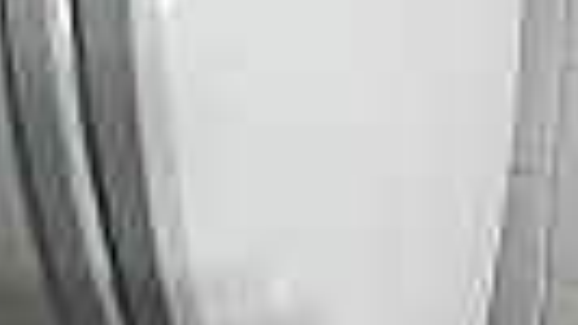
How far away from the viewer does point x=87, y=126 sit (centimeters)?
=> 12.9 cm
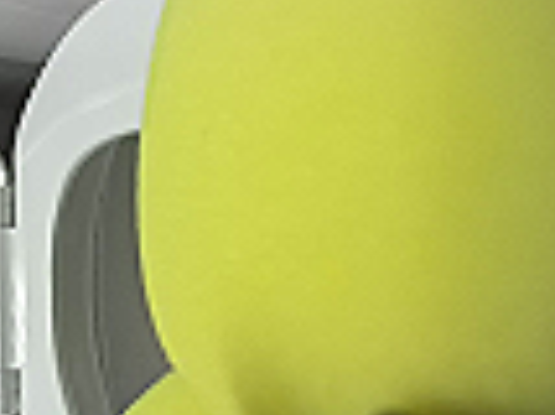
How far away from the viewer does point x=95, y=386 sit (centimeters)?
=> 38.3 cm
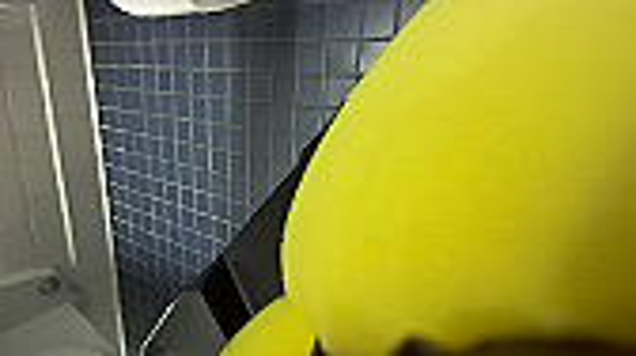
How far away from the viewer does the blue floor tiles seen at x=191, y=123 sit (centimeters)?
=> 71.1 cm
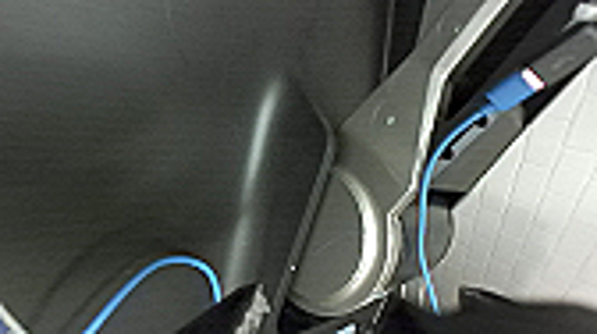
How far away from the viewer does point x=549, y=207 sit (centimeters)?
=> 93.7 cm
